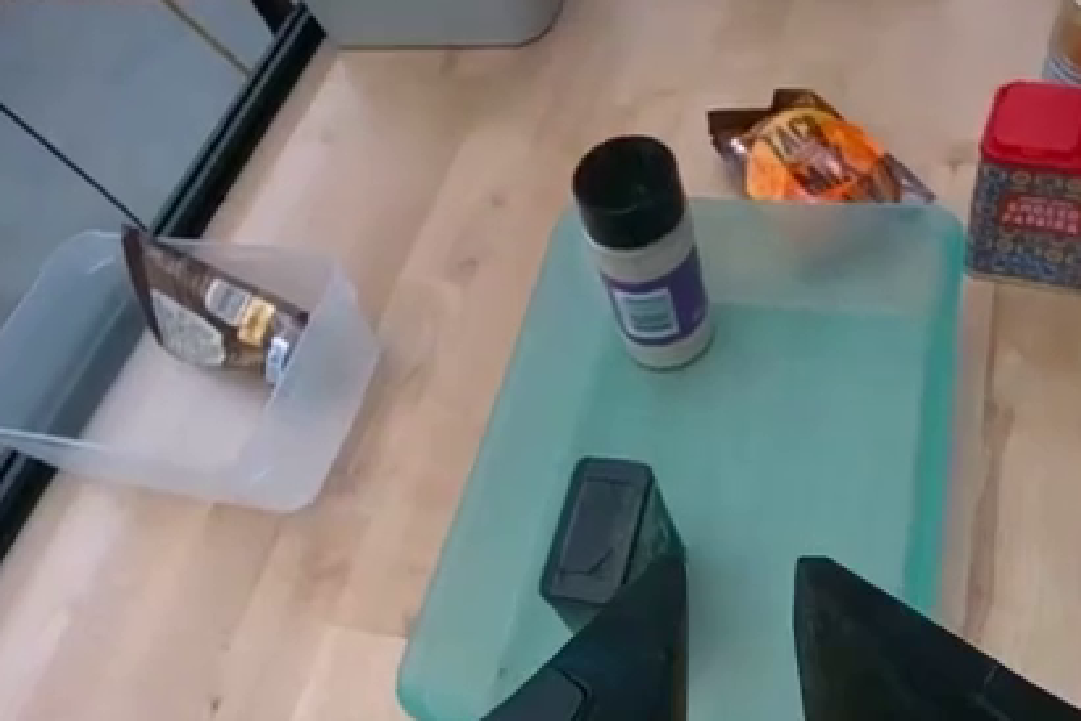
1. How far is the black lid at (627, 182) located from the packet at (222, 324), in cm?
24.5
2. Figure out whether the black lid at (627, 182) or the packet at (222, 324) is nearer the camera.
black lid
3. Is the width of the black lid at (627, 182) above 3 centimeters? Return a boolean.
true
